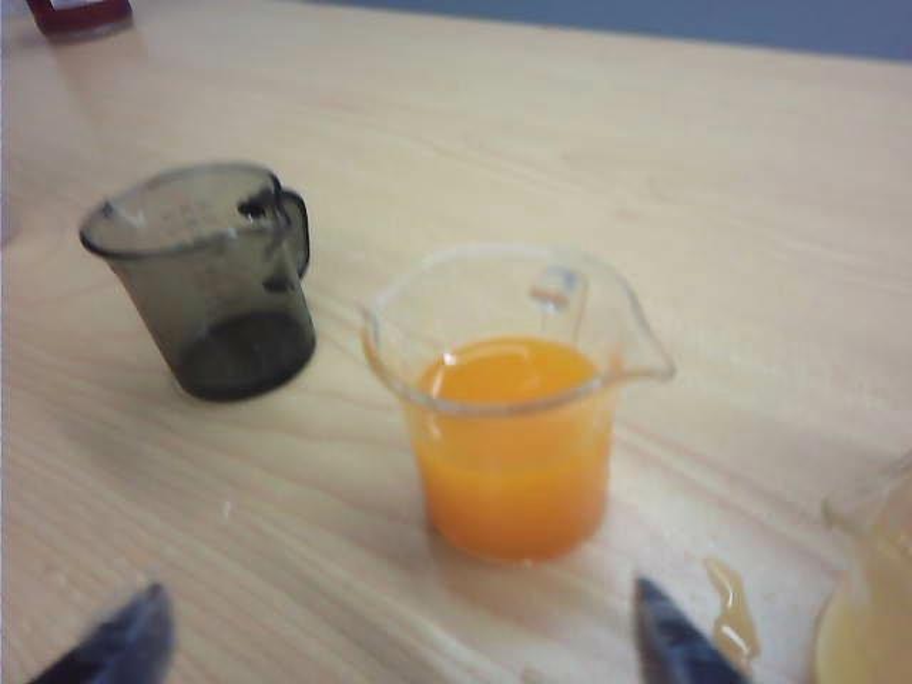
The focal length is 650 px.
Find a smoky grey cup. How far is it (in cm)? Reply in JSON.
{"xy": [215, 278], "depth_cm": 18.6}
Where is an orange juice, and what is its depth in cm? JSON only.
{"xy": [510, 441], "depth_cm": 13.5}
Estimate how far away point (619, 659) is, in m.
0.143
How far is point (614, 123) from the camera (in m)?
0.363
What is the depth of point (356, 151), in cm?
36.7
